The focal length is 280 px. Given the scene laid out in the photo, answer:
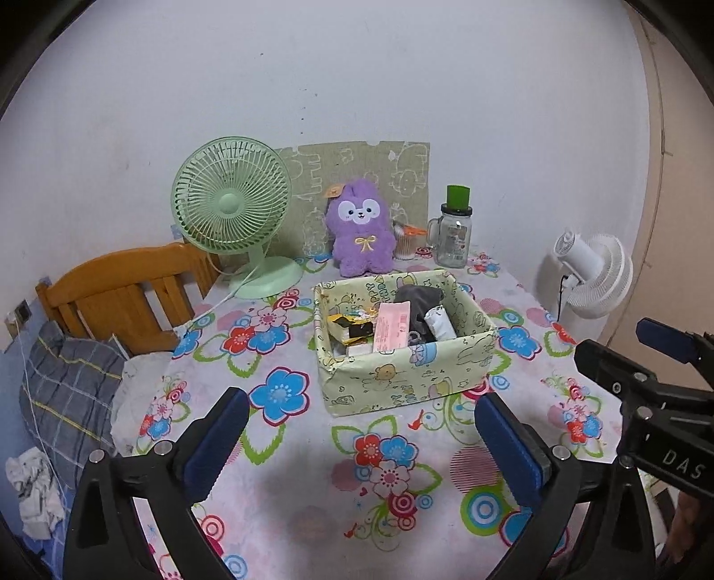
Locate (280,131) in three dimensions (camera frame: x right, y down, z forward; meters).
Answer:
(-0.183, -0.415, 0.511)

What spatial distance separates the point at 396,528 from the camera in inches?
7.76

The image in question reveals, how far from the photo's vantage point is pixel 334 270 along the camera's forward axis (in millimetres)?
621

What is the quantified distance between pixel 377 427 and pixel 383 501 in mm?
91

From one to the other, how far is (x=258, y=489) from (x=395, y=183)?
66.5 cm

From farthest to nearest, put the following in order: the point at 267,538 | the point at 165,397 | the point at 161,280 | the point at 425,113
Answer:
the point at 161,280, the point at 425,113, the point at 165,397, the point at 267,538

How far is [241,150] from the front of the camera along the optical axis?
35.3cm

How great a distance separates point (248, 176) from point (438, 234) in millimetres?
414

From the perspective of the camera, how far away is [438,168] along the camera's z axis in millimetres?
604

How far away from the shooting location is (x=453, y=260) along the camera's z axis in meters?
0.60

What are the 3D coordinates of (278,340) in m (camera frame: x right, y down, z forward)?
(-0.132, 0.046, 0.430)

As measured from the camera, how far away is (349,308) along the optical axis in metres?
0.39

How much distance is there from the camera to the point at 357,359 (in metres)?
0.25

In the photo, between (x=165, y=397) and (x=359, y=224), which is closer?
(x=165, y=397)

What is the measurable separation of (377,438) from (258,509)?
15.4 centimetres

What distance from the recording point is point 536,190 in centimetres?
64.8

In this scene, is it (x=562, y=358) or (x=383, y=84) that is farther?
(x=383, y=84)
